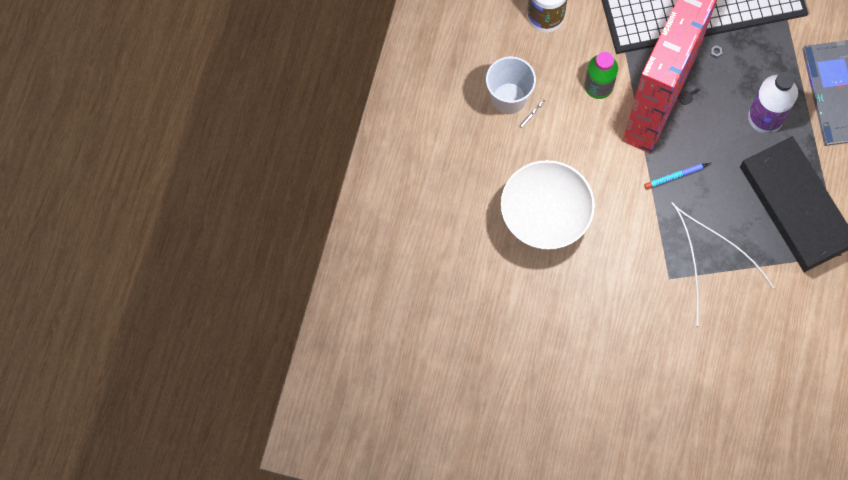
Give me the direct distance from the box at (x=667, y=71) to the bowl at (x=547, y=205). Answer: about 0.37 m
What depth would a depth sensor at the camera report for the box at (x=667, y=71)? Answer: about 2.45 m
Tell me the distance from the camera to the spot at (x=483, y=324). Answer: about 2.64 m
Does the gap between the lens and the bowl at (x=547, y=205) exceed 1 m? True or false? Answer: true
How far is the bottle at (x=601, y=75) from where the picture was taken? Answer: about 2.68 m
